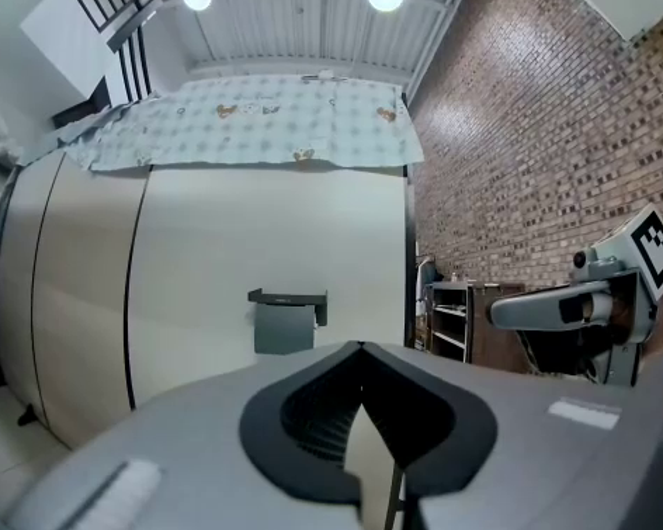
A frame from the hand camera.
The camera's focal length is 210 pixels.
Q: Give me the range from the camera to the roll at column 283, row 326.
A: 46.0 centimeters
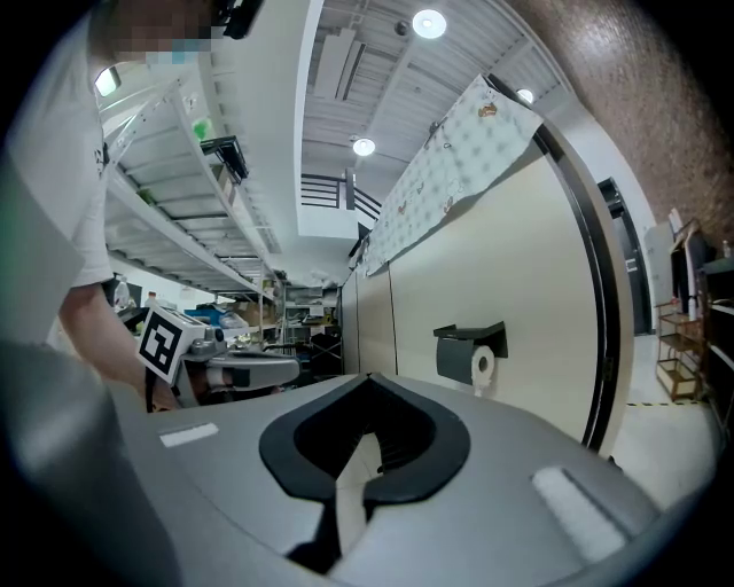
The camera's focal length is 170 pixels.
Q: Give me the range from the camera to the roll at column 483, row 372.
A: 36.2 centimeters
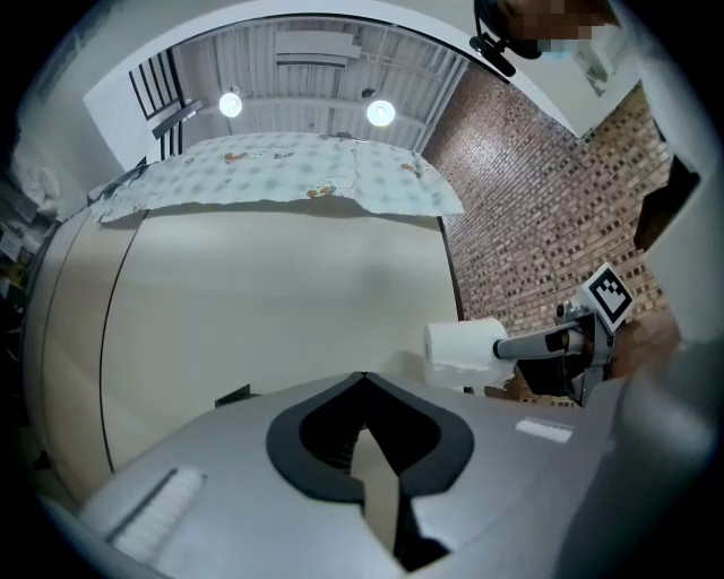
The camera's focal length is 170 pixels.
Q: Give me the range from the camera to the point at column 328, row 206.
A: 37.9 centimeters
